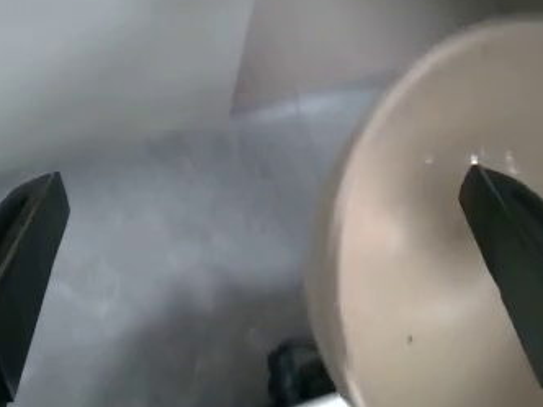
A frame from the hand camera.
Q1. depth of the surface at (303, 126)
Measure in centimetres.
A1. 75.4 centimeters

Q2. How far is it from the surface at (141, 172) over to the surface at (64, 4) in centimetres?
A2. 39.6 centimeters

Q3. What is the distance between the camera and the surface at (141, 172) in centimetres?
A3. 70.3 centimeters

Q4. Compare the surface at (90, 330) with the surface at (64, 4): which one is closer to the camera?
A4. the surface at (64, 4)

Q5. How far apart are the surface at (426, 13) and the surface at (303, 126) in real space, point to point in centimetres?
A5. 20.9 centimeters

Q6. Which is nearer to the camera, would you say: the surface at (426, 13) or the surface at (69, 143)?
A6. the surface at (69, 143)

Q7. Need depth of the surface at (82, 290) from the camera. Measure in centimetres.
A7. 66.2 centimeters

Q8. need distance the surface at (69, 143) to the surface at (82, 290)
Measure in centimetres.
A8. 21.1 centimeters

